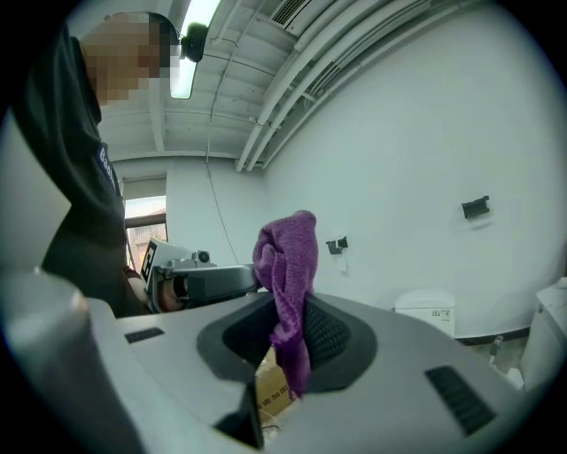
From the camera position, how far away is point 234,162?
2.055 m

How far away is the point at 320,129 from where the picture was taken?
4.077ft

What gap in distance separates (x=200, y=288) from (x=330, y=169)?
4.593 feet

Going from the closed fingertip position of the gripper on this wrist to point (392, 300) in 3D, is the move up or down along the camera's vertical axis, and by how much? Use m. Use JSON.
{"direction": "down", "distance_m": 0.551}

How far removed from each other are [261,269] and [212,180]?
2147 millimetres

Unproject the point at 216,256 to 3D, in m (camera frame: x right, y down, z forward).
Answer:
(-0.904, 0.383, 1.591)

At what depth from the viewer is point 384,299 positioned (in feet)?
2.977

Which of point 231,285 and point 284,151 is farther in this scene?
point 284,151

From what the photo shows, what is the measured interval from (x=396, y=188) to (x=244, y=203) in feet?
6.162

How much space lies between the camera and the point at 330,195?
4.191ft

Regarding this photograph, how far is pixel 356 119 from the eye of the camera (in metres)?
0.918

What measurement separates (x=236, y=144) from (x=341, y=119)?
1.558 meters

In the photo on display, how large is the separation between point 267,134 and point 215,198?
111.6cm

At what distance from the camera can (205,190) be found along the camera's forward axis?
1.714 metres

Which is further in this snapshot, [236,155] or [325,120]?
[236,155]

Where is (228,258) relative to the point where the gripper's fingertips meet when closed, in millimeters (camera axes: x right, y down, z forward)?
(-767, 363, 1556)

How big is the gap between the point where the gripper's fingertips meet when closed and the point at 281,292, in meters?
0.016

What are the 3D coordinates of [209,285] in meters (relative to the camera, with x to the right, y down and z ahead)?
(-0.062, 0.047, 0.093)

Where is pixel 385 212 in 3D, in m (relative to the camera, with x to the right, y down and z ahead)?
(0.764, -0.113, 0.888)

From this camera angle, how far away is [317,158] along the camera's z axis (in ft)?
4.398

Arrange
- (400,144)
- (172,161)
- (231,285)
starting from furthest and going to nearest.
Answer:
(172,161) > (400,144) > (231,285)

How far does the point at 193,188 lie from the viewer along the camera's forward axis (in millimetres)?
1630

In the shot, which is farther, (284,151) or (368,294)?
(284,151)

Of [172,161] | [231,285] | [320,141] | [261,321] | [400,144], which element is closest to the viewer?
[261,321]

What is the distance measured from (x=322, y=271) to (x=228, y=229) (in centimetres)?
134.4

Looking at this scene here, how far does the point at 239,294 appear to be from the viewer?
100mm

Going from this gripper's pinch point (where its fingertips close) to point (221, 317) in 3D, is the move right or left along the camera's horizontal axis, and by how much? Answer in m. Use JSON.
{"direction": "left", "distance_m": 0.027}
